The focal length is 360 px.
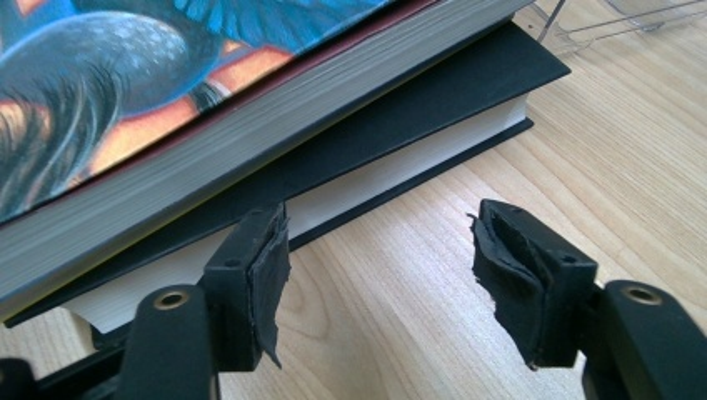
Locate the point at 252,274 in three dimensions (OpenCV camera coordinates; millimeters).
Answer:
(-18, 14, 67)

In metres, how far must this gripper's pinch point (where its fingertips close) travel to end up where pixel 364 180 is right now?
0.036

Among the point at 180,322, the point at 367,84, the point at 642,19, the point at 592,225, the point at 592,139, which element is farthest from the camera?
the point at 642,19

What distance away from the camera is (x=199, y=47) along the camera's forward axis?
3.58 inches

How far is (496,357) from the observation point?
0.130m

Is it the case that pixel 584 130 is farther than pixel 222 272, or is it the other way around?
pixel 584 130

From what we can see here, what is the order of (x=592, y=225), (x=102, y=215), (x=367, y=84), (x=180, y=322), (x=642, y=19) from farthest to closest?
(x=642, y=19), (x=592, y=225), (x=367, y=84), (x=102, y=215), (x=180, y=322)

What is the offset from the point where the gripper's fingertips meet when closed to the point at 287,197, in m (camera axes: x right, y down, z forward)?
(-0.029, -0.007, 0.002)

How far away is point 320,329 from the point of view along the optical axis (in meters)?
0.131

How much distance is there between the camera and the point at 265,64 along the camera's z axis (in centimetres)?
8.5

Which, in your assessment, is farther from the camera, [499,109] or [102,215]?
[499,109]

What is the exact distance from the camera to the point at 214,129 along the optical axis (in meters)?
0.084

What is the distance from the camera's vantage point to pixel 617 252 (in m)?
0.154

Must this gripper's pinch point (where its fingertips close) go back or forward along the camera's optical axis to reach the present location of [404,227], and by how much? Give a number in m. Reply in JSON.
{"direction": "forward", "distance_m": 0.041}

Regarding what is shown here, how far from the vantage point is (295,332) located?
129 mm

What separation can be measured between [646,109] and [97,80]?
0.249 meters

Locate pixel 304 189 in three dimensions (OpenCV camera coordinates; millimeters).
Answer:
(-15, -3, 116)

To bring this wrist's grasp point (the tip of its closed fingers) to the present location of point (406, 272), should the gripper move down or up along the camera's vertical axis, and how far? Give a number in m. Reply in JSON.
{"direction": "down", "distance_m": 0.022}

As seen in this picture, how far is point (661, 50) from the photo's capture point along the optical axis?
0.224 metres

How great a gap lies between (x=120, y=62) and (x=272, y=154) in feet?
0.149

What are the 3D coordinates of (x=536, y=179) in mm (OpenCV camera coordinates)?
(86, -10, 170)

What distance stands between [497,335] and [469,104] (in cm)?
8.8

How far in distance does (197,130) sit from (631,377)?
3.56 inches

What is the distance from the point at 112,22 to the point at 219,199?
2.19 inches

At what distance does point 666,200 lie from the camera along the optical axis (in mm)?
168

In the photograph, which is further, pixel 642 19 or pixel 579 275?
pixel 642 19
